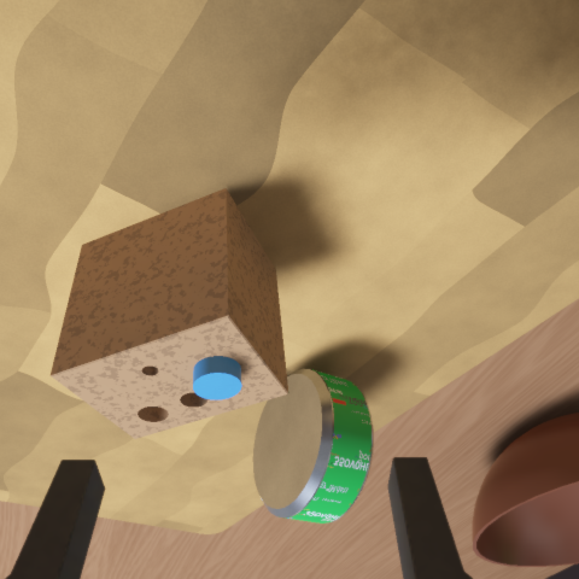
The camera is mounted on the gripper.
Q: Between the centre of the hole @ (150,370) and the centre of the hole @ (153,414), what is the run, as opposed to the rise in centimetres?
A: About 3.2 cm.
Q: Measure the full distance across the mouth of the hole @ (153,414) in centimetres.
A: About 1.3 cm.
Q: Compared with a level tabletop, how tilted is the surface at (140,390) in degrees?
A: About 0°.
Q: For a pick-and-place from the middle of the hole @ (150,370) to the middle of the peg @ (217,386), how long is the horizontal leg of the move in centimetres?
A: About 2.5 cm.
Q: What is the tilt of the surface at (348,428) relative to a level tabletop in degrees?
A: About 74°.
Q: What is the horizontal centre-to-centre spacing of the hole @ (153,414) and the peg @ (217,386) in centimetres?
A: About 4.1 cm.
